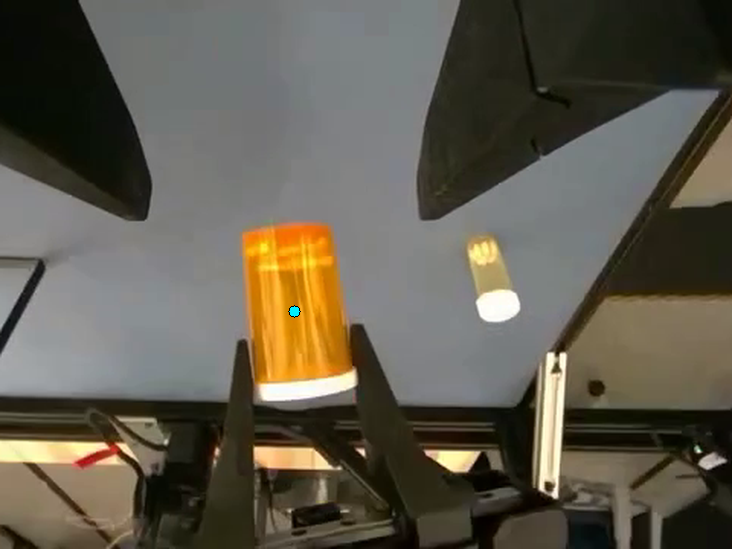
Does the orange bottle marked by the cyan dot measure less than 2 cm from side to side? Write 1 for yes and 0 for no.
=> 0
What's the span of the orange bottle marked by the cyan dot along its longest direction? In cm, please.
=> 6.7
